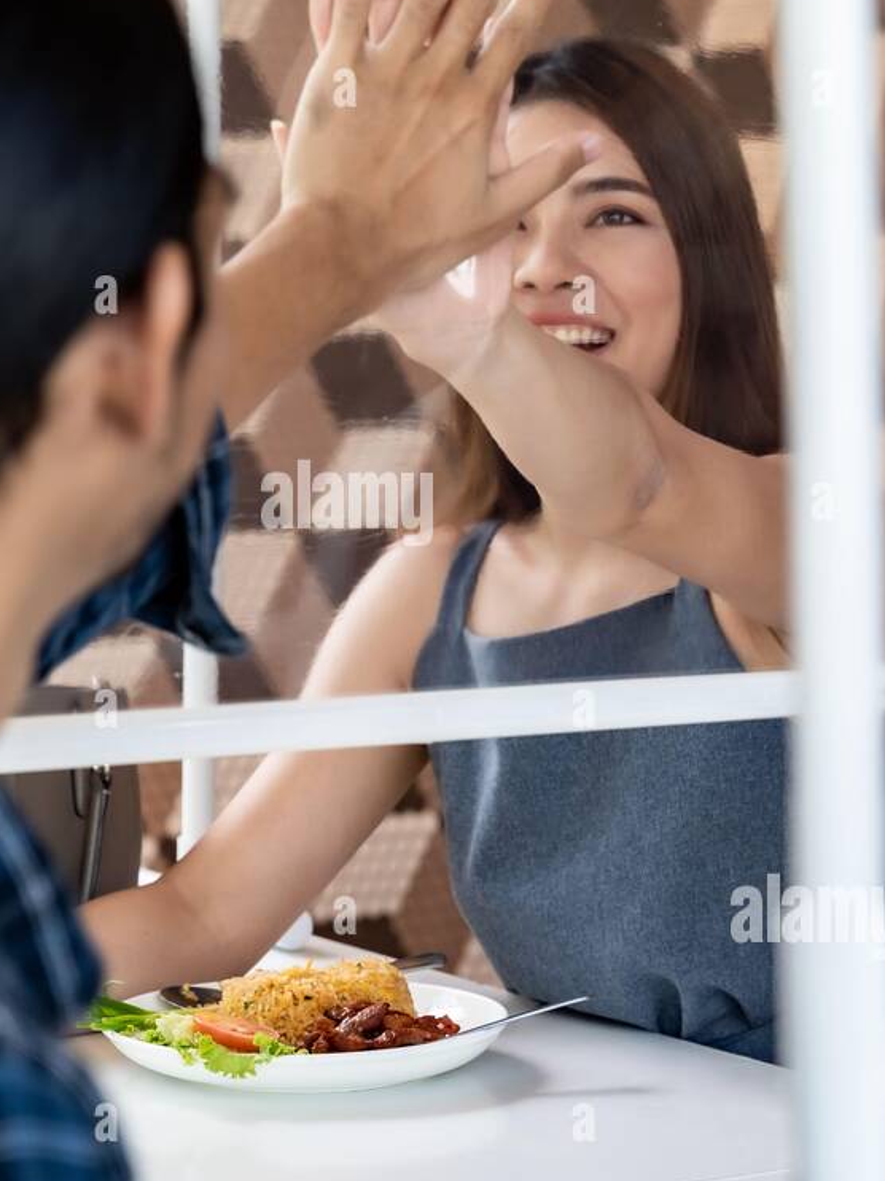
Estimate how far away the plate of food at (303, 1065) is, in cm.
155.2
